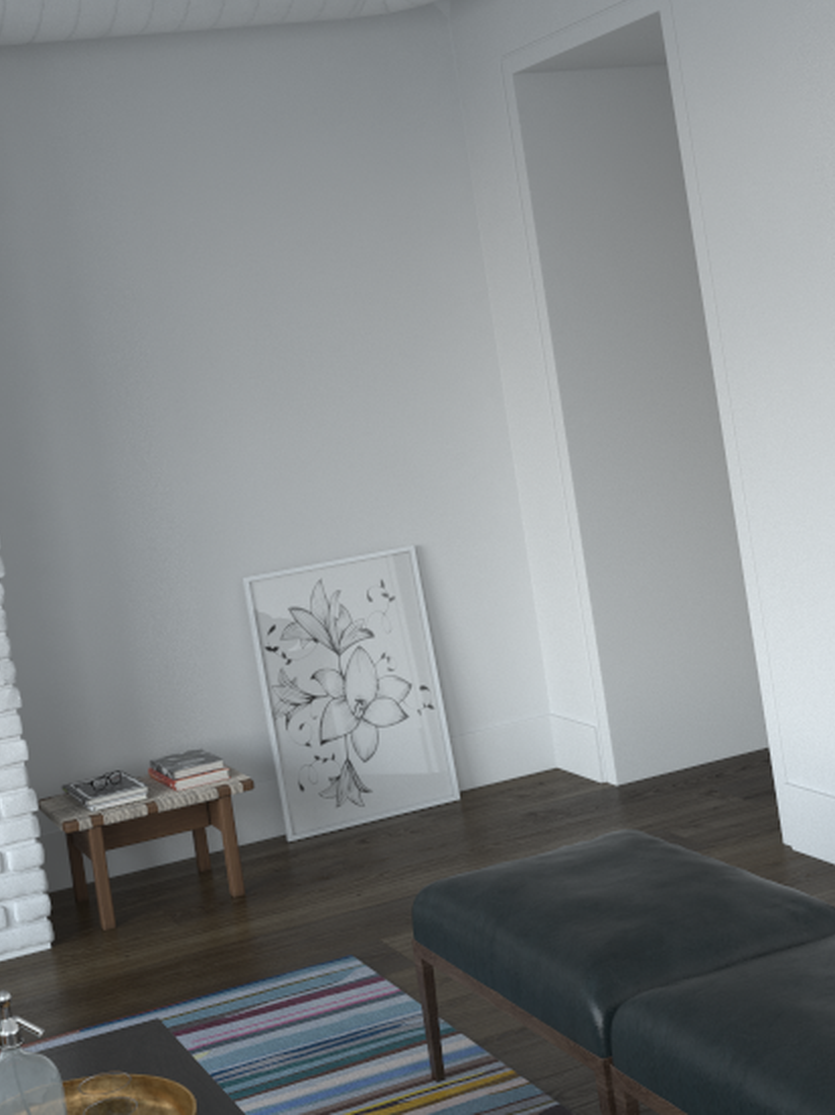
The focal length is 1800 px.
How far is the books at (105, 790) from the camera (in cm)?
554.4
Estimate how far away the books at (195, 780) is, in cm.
565.1
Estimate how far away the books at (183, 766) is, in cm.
565.8
